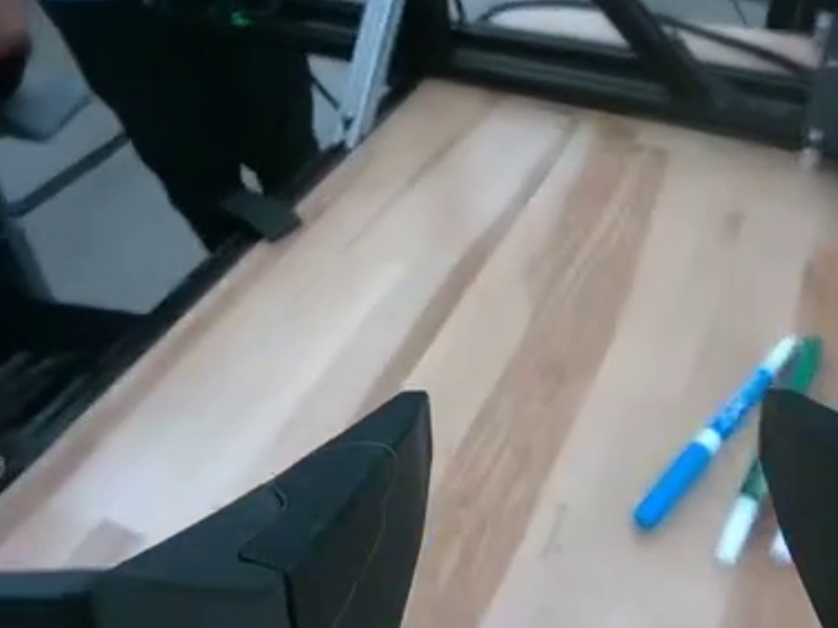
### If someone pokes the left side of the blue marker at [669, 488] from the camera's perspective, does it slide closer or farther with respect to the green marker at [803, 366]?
closer

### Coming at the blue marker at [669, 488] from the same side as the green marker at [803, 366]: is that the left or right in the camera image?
right

